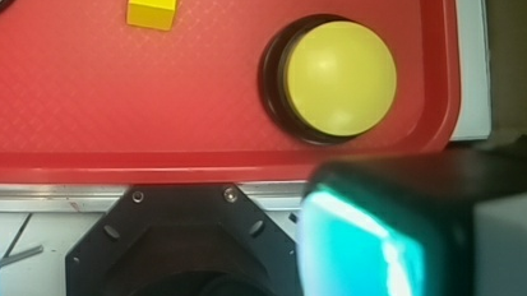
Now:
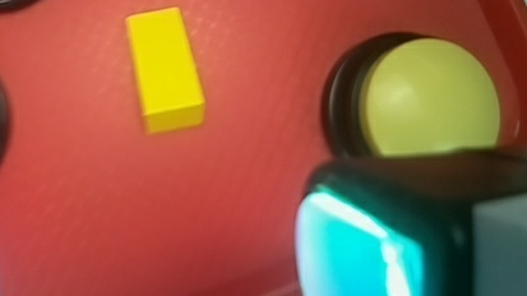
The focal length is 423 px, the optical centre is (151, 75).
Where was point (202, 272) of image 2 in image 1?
[128, 139]
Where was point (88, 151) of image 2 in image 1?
[76, 21]
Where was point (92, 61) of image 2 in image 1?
out of view
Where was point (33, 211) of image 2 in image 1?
[20, 50]
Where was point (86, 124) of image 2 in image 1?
[81, 0]
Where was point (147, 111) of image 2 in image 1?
[130, 0]
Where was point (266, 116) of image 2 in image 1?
[219, 44]
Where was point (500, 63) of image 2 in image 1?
[419, 74]
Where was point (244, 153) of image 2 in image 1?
[192, 65]
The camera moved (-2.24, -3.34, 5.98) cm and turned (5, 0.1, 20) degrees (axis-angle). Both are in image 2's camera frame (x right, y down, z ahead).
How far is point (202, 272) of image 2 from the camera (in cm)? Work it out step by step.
Match in image 1: (128, 139)
Lens distortion: small
Corrected for the turn = (128, 139) rotated by (-5, -0.1, -20) degrees = (157, 181)
Parallax in y = 181 - 272 = -91 px
Pixels from centre = 181 - 75 = 106 px
Depth = (focal length × move down - pixels from centre × move ahead) / parallax = (423 × (-3.34) - 106 × 5.98) / (-91) = (-1412.82 - 633.88) / (-91) = -2046.7 / (-91) = 22.5 cm
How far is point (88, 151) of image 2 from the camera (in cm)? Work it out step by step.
Match in image 1: (76, 21)
Lens distortion: small
Corrected for the turn = (76, 21) rotated by (-5, -0.1, -20) degrees = (68, 86)
Parallax in y = 86 - 151 = -65 px
Pixels from centre = 86 - 75 = 11 px
Depth = (focal length × move down - pixels from centre × move ahead) / parallax = (423 × (-3.34) - 11 × 5.98) / (-65) = (-1412.82 - 65.78) / (-65) = -1478.6 / (-65) = 22.7 cm
